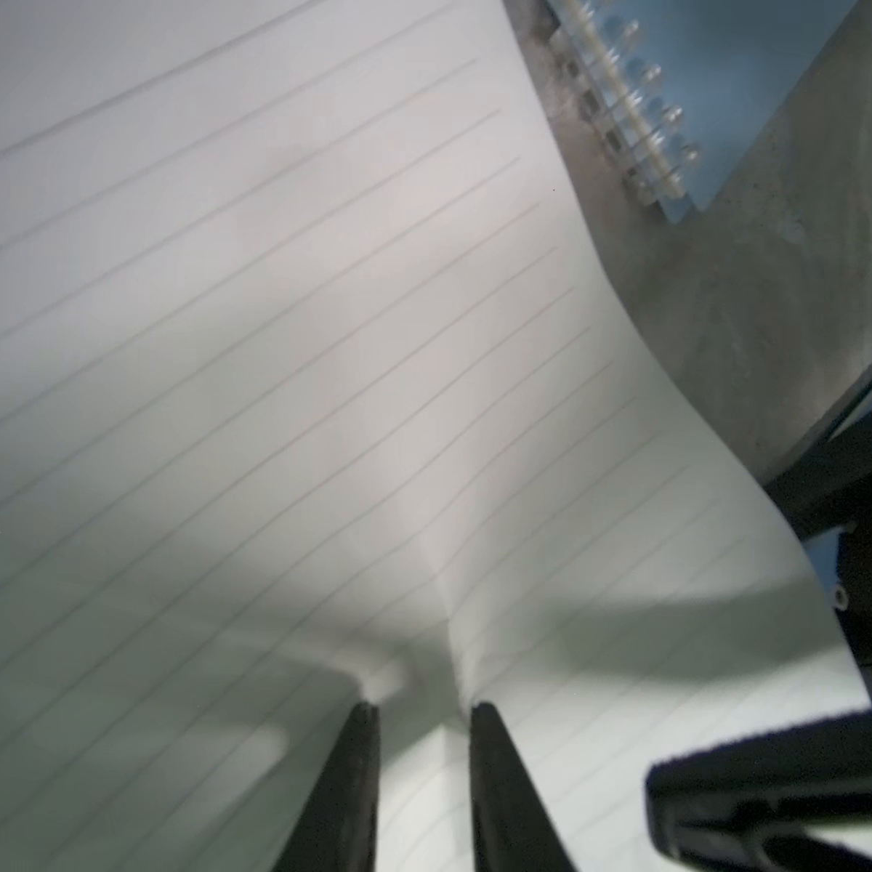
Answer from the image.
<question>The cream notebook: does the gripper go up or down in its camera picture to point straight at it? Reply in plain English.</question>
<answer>Shift up, then it points at the cream notebook.</answer>
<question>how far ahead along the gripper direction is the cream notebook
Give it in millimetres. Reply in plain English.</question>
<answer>That'd be 12 mm.</answer>
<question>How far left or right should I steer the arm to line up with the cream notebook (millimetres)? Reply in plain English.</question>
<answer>Approximately 34 mm left.</answer>
